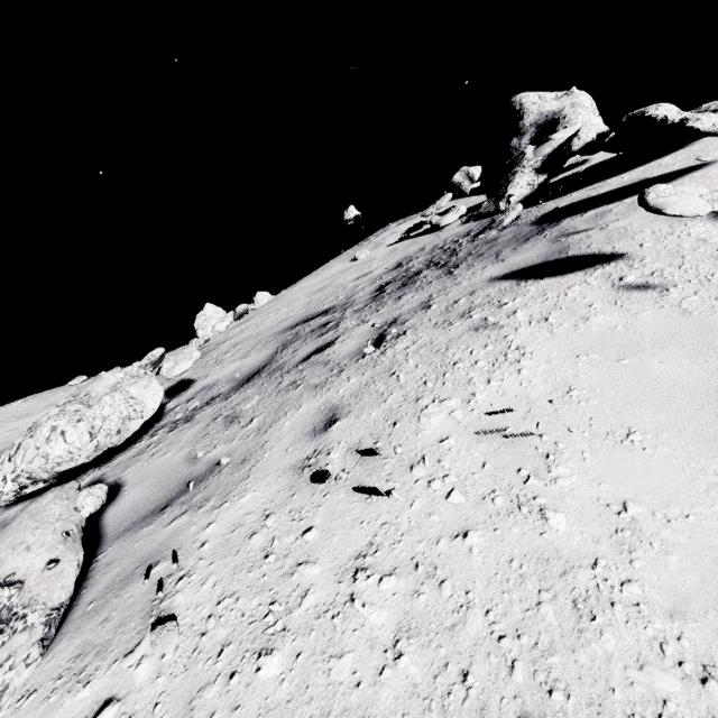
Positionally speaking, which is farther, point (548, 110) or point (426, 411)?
point (548, 110)

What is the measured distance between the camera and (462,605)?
1.29 m

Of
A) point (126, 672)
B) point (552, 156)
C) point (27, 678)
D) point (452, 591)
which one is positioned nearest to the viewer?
point (452, 591)

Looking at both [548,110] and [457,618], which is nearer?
[457,618]

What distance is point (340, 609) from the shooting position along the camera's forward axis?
1.41m

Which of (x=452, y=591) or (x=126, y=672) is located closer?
(x=452, y=591)

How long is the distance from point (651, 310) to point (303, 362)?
3375mm

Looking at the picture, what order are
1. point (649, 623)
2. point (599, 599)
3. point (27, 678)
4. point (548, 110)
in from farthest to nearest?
point (548, 110)
point (27, 678)
point (599, 599)
point (649, 623)

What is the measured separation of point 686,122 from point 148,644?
6.41 meters

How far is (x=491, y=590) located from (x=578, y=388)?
130 centimetres

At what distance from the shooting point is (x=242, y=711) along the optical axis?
1202 mm

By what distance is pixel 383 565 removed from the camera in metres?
1.53

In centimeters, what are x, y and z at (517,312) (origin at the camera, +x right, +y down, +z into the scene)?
(133, -39, 300)

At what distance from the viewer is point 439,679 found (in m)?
1.12

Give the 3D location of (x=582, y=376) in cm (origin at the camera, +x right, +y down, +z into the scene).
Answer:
(134, 10, 215)

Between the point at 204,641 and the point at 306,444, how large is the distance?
1.22 meters

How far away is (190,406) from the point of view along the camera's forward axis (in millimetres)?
3584

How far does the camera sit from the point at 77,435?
3.34m

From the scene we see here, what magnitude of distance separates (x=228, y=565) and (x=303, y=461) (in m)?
0.73

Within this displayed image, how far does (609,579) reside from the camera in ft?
4.01

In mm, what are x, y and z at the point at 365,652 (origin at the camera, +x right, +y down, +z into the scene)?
(22, 1022, 1251)

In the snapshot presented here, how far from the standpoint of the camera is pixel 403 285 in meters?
5.91

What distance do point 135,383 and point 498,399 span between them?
3911 millimetres
